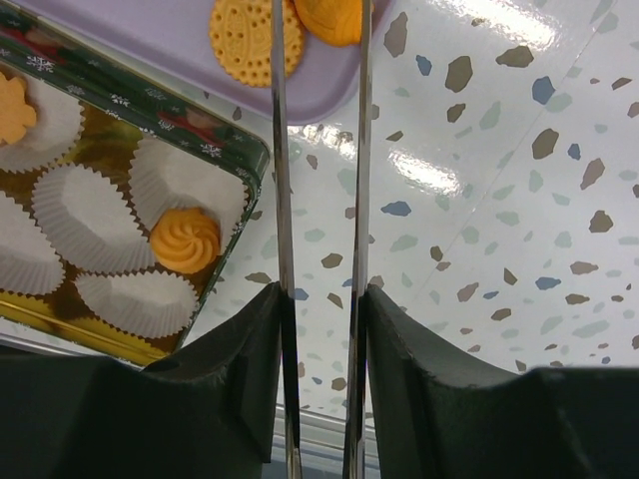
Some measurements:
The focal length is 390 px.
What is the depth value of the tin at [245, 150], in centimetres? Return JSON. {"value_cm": 21.3}
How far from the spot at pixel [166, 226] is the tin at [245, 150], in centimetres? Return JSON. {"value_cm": 7.1}
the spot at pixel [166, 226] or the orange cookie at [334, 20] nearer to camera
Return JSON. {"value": "orange cookie at [334, 20]"}
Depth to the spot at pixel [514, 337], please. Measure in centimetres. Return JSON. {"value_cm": 32.8}
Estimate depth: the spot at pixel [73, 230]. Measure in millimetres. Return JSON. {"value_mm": 241}
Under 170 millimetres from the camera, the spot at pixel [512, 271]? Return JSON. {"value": false}
